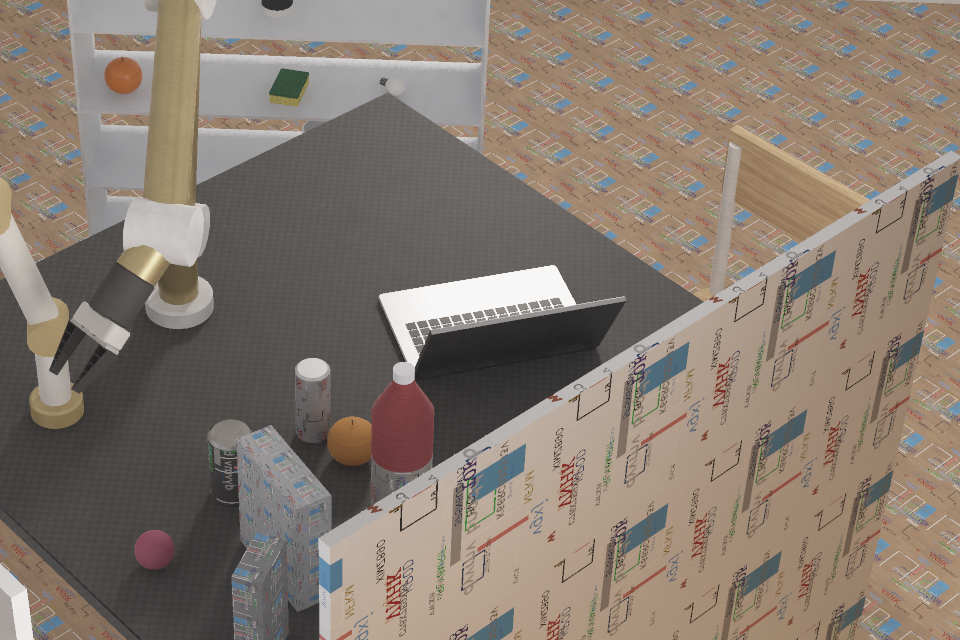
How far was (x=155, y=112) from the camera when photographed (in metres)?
3.21

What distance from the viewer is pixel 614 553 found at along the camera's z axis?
9.978 feet

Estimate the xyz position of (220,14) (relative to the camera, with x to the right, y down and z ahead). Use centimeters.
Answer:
(-52.8, -62.1, 457.5)

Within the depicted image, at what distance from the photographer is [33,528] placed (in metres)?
3.27

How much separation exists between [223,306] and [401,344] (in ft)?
1.01

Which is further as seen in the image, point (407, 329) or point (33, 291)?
point (407, 329)

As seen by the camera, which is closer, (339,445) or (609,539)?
(609,539)

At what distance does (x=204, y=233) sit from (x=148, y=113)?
3.768 ft

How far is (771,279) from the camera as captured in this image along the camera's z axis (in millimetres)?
2960

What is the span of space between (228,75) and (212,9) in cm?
137.0

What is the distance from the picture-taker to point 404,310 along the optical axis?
3658 mm

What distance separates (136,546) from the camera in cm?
319.2

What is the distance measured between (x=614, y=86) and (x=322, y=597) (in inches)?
133.59

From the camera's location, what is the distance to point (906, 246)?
3193mm

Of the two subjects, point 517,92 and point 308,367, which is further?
point 517,92

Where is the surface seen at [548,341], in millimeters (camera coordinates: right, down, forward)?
(107, 34, 3530)

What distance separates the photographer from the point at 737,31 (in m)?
6.06
